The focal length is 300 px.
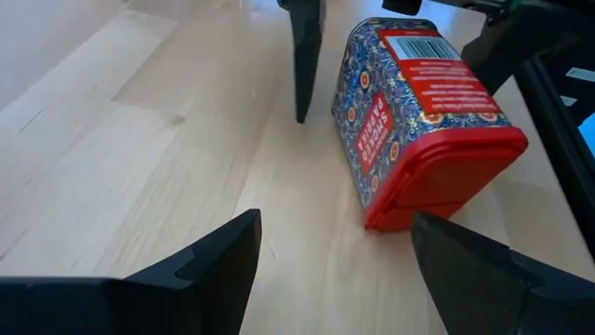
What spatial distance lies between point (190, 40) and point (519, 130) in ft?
0.71

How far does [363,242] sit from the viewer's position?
0.480 ft

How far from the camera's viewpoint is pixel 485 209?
167 mm

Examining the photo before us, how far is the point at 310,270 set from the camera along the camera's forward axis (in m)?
0.14

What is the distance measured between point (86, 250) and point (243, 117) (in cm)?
10.4

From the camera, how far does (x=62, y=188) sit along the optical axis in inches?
5.64

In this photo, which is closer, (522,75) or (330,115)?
(330,115)

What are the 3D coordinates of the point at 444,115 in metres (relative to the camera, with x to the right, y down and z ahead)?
(0.051, -0.019, 0.106)

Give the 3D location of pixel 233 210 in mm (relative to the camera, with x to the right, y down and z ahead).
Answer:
(-33, 20, 148)

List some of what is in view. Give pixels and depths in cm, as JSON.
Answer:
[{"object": "red spice tin", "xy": [419, 111], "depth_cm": 10.7}]

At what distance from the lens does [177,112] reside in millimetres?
181

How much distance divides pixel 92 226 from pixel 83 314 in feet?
0.39

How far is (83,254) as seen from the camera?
0.13 m

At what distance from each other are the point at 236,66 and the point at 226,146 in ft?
0.24

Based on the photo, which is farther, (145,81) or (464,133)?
(145,81)

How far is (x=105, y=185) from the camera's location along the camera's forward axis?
0.15 meters

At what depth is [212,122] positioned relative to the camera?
0.18 metres

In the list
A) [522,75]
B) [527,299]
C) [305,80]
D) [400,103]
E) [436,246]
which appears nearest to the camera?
[527,299]
